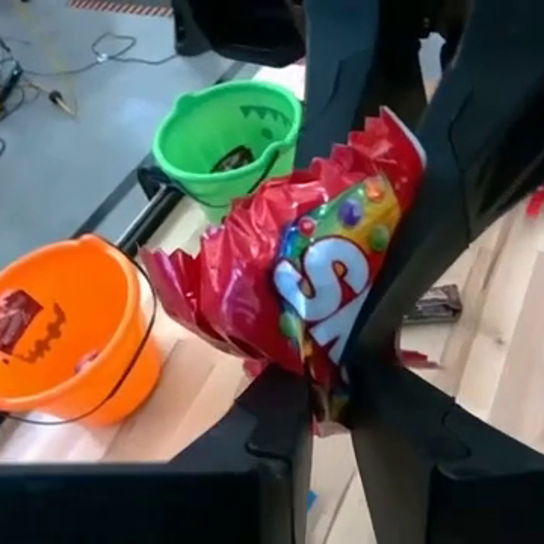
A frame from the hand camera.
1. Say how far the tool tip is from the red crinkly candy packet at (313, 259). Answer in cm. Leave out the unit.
3.7
